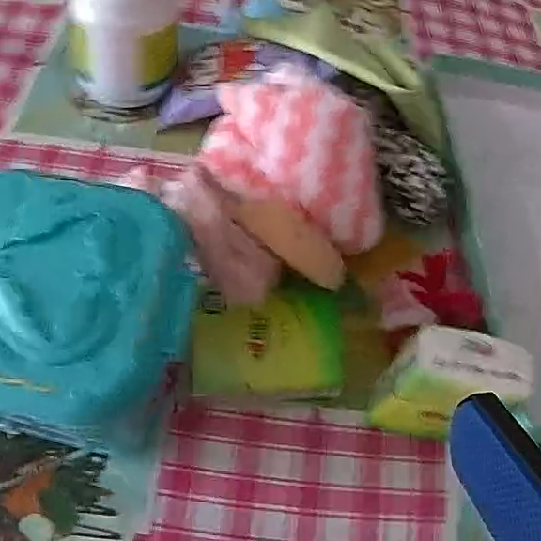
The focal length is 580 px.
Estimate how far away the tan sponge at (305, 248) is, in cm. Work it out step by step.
Real size ≈ 5.1 cm
Endpoints: (246, 197), (342, 281)
Size in pixels = sqrt((342 - 246)^2 + (281 - 197)^2) = 128 px
Depth = focal length * real size / size in pixels = 580 * 5.1 / 128 = 23.1 cm
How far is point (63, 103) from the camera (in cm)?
32.5
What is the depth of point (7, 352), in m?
0.154
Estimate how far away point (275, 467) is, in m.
0.221
